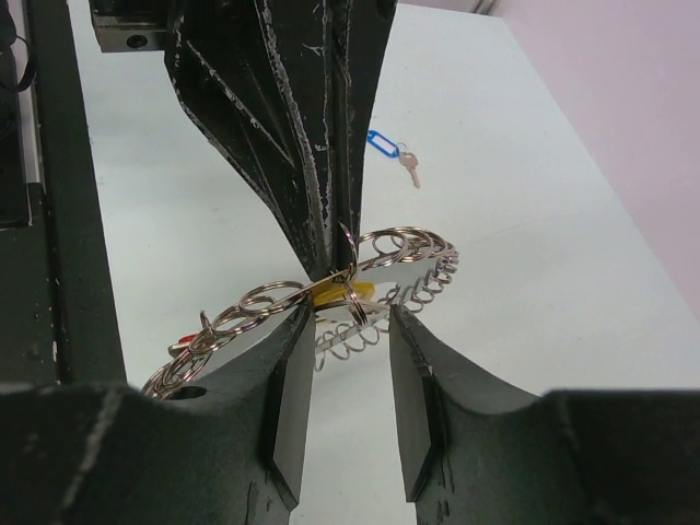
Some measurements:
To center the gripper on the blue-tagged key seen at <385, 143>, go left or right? right
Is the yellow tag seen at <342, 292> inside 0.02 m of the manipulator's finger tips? yes
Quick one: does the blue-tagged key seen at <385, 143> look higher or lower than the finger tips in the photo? higher
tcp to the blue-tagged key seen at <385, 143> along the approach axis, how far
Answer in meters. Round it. 0.37 m
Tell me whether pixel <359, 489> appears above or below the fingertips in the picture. below
